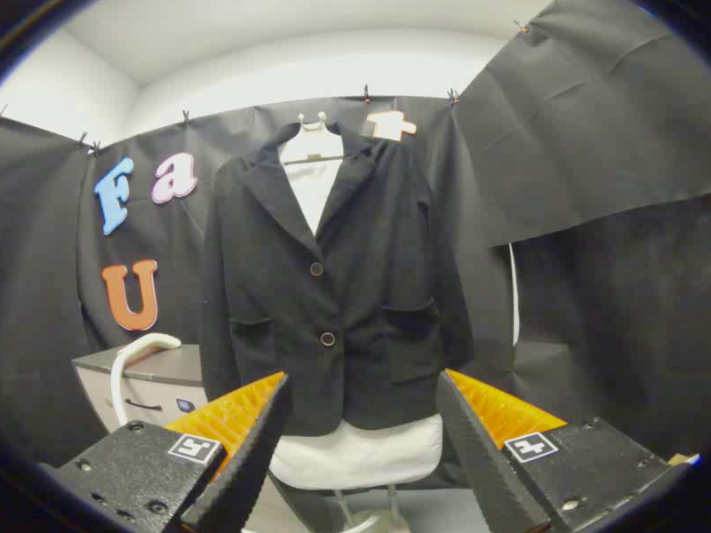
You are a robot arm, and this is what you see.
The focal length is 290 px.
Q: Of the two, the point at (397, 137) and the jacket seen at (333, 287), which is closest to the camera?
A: the jacket seen at (333, 287)
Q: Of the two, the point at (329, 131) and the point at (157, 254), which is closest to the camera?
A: the point at (329, 131)
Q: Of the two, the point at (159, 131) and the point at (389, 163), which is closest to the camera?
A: the point at (389, 163)
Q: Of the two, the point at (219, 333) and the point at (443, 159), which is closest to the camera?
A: the point at (219, 333)
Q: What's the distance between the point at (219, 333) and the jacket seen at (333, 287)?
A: 19.9 cm
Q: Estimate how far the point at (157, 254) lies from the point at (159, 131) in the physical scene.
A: 64.5 cm
